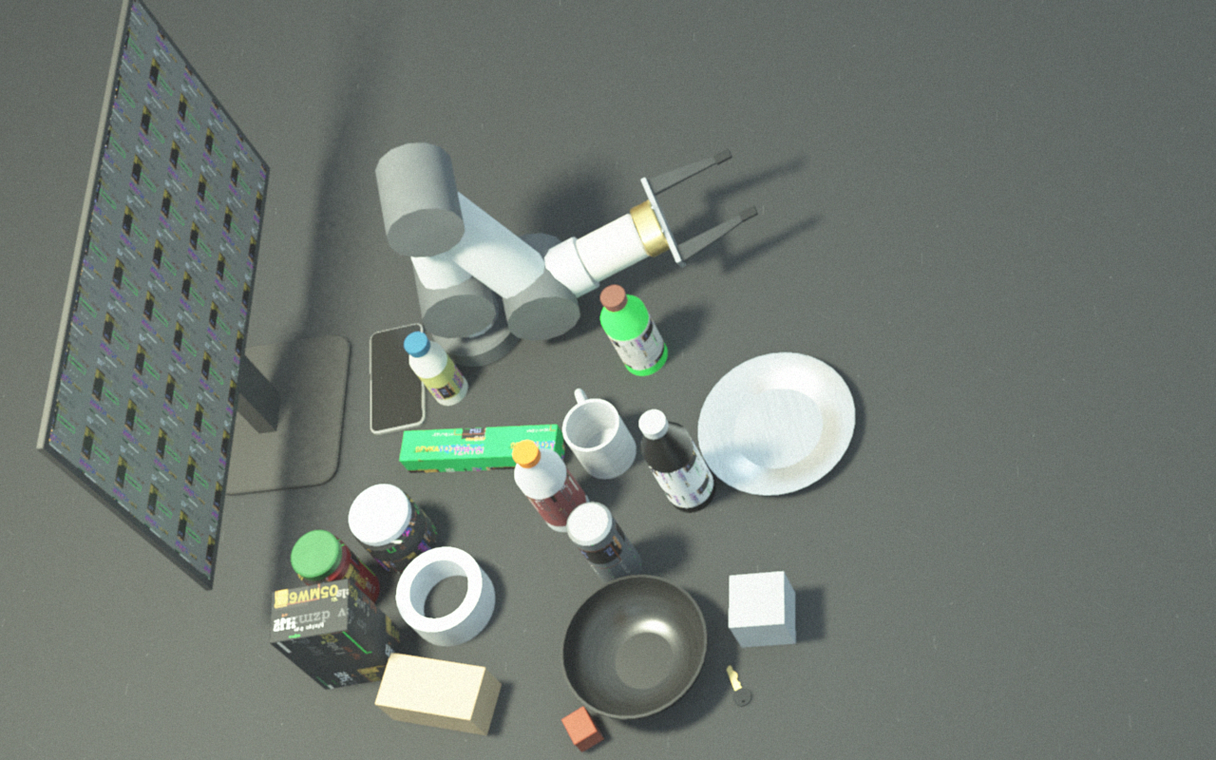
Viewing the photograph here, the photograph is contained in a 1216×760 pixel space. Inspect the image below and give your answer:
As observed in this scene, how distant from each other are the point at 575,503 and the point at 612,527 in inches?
5.22

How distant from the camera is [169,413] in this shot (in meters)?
2.191

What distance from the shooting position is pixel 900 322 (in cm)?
230.2

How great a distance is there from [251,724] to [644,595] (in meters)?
0.508

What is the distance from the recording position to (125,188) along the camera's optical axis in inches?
84.87

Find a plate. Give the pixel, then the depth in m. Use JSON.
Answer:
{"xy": [776, 424], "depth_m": 2.280}

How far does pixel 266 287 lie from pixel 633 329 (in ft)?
1.977

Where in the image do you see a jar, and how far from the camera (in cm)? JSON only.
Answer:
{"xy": [332, 562], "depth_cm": 222.1}

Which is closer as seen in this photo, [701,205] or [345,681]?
[345,681]

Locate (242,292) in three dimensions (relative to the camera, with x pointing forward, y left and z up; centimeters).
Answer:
(241.1, 46.1, 11.1)

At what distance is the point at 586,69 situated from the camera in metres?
2.639

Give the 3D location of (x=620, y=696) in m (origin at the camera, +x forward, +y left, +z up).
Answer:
(2.165, -0.015, -0.359)

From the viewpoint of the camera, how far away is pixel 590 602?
2.194 metres

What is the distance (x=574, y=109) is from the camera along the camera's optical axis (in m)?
2.611

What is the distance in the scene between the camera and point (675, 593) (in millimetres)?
2174

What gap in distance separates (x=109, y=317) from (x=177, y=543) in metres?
0.273

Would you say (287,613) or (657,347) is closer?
(287,613)

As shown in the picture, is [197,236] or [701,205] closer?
[197,236]

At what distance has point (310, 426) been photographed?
97.24 inches
